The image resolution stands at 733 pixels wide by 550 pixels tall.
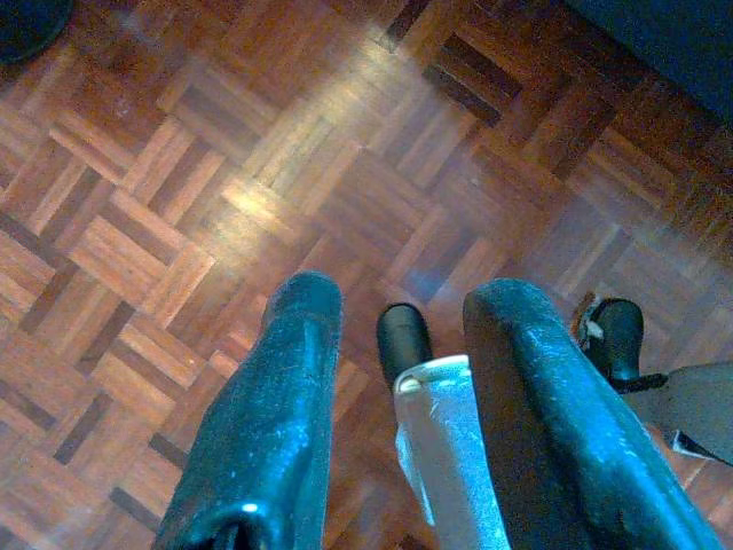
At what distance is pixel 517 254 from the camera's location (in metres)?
0.661

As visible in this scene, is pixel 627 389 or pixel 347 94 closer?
pixel 627 389

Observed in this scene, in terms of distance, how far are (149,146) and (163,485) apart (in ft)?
1.593

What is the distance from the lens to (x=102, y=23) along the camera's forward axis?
653 mm

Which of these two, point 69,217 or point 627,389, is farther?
point 69,217

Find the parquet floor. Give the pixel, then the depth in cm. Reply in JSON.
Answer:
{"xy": [172, 206], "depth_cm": 65.3}

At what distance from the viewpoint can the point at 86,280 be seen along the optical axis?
65.4 cm

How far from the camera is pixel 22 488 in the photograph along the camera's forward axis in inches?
25.90

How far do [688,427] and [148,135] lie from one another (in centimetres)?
73.5

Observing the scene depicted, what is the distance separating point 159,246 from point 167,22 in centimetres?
32.1

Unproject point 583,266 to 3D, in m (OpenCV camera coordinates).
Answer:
(0.315, -0.012, 0.662)

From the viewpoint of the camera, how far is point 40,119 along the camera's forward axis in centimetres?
65.4

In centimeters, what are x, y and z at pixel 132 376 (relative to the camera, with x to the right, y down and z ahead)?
(-33.3, 14.5, 65.4)

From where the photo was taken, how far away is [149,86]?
0.652 meters

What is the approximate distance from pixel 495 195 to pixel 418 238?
127 millimetres

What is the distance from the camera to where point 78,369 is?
2.147 feet

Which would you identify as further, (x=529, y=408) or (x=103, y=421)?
(x=103, y=421)

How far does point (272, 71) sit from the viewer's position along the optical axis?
65.3cm
